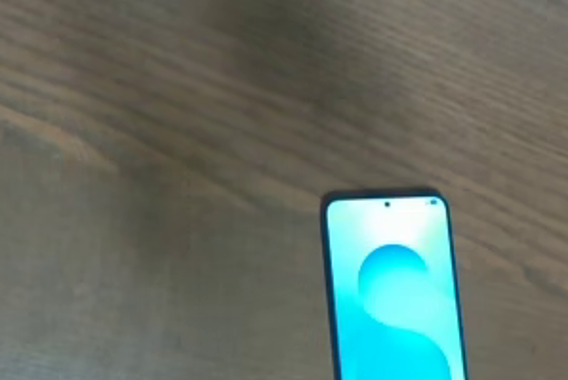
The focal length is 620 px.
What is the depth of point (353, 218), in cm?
34.1
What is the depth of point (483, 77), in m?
0.384
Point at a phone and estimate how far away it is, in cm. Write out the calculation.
Location: (389, 251)
Endpoints: (333, 343), (462, 331)
Apparent size = √((462 − 333)² + (343 − 331)²) = 130 px
Real size ≈ 7.5 cm
Depth = focal length × real size ÷ apparent size = 620 × 7.5 ÷ 130 = 35.8 cm
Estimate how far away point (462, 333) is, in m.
0.351
